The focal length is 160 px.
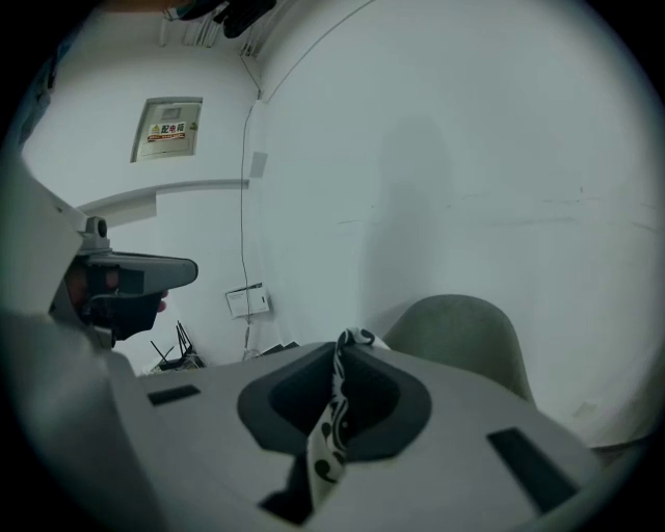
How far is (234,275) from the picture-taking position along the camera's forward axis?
1024 mm

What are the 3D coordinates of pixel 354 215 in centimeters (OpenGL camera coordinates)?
(7.0, 18.5, -57.7)

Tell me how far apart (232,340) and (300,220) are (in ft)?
3.41

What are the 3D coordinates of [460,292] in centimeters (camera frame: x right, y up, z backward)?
(35.0, -7.9, -37.2)

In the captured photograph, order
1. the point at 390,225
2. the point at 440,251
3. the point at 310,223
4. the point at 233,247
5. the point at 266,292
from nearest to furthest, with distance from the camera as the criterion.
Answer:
the point at 440,251 < the point at 390,225 < the point at 310,223 < the point at 233,247 < the point at 266,292

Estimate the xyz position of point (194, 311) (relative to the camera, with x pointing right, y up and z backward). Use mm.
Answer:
(-980, -325, -845)

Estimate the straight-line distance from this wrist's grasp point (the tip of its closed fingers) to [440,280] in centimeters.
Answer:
43.5

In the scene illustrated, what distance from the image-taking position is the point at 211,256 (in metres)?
0.92

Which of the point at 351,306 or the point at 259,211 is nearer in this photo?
the point at 351,306

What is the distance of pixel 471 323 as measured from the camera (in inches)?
11.63

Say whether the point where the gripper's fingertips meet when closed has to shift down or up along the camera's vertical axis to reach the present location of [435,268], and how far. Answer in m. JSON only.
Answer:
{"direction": "up", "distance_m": 0.041}

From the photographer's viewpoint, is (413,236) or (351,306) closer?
(413,236)

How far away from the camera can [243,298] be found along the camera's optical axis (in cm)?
105.6

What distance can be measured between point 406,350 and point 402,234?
1.124 ft

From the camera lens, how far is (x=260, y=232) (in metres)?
1.12

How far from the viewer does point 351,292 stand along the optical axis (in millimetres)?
672

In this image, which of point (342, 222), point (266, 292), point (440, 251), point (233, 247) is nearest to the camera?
point (440, 251)

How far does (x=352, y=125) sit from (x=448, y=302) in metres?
0.68

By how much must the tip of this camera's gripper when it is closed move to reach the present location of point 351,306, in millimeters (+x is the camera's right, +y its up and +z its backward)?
(75, -134, -581)

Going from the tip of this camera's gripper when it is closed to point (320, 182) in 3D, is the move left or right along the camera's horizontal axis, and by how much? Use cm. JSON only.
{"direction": "left", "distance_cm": 6.5}

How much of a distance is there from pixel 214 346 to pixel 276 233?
97.5cm

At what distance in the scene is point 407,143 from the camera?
0.38 metres

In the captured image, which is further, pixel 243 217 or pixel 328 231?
pixel 243 217

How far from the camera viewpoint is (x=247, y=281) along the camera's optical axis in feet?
3.57

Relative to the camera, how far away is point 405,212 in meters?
0.44

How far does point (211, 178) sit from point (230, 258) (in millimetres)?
582

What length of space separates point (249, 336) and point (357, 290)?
1020 mm
